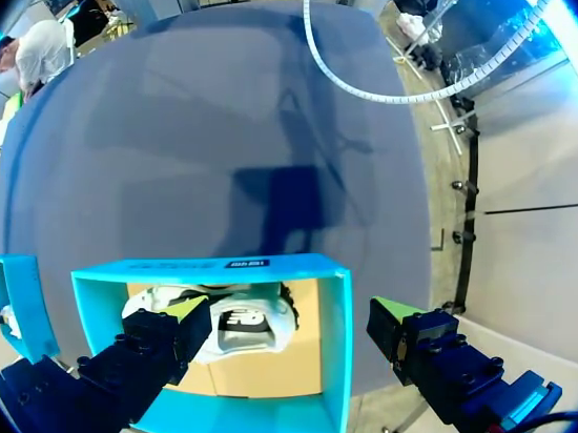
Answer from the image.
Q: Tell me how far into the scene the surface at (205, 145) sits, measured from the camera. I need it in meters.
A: Roughly 0.353 m from the viewpoint.
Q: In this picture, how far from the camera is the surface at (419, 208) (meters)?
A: That's 0.378 m.
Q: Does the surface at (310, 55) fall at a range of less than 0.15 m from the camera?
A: no
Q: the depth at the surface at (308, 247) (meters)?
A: 0.357 m.
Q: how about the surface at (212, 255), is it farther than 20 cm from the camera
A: yes
